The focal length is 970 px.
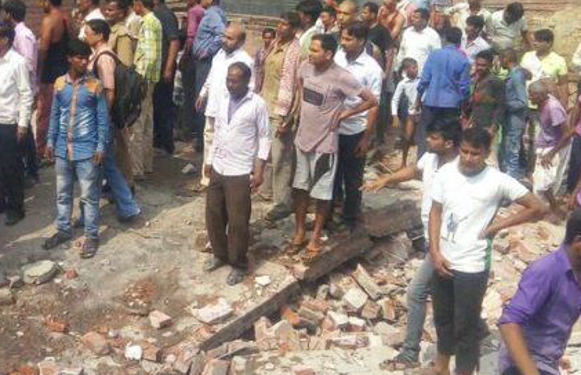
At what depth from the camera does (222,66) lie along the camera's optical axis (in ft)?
26.0

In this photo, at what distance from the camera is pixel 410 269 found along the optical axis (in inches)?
345

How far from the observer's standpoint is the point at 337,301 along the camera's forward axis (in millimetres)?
8102

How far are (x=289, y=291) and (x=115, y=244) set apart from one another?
160cm

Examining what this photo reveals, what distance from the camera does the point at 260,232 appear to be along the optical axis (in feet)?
28.4

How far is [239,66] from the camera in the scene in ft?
23.8

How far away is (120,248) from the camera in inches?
325

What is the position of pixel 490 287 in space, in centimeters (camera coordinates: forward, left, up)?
(876, -169, -86)

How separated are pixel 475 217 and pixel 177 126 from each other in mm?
6179

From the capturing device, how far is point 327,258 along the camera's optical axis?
26.9 ft

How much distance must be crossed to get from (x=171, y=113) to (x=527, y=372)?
6.49 m

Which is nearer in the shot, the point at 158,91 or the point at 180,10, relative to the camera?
the point at 158,91

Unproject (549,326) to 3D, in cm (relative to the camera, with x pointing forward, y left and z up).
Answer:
(496, -123, -67)

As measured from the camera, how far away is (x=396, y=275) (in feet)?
28.2

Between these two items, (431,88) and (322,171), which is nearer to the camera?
(322,171)

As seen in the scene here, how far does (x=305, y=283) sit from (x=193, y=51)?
3364 mm

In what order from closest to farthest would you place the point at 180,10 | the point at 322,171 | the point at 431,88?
1. the point at 322,171
2. the point at 431,88
3. the point at 180,10

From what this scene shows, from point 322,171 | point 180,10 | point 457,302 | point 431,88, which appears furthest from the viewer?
point 180,10

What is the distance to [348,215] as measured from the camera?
8.65 metres

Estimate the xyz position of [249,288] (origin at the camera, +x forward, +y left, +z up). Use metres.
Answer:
(7.72, 0.33, -0.80)

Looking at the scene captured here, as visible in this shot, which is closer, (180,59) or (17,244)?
(17,244)

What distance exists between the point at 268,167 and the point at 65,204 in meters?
2.20

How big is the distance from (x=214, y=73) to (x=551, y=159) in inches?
137
